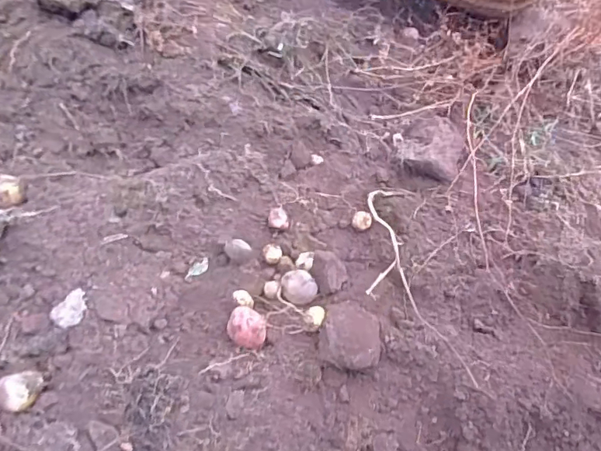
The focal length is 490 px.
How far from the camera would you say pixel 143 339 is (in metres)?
0.74

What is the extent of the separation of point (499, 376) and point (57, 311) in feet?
2.09

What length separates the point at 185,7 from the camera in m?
0.98

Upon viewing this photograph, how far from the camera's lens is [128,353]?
724 millimetres

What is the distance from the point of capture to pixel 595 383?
759mm

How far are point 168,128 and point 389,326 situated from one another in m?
0.53

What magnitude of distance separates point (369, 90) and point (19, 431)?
847 mm

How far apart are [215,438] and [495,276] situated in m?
0.50

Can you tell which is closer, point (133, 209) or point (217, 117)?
point (133, 209)

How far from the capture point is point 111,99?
2.897 ft

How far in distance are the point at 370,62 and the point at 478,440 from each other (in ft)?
2.53

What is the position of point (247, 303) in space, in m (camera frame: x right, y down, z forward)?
(-0.080, 0.122, 0.779)

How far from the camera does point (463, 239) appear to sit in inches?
32.65

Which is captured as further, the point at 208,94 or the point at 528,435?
the point at 208,94

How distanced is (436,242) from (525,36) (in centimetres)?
62.7

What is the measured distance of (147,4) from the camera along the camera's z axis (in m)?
0.97

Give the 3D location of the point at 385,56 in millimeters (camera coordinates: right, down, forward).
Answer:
(193, -379, 1076)

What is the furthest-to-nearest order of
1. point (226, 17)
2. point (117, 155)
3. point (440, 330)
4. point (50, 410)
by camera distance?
point (226, 17) > point (117, 155) > point (440, 330) > point (50, 410)

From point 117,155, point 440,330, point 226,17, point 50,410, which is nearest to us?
point 50,410

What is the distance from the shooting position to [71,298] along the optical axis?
0.73m

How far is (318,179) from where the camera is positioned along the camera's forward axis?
96.2cm

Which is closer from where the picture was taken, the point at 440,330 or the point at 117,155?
the point at 440,330

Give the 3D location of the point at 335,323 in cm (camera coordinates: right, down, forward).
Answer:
(5.4, 14.7, 73.1)
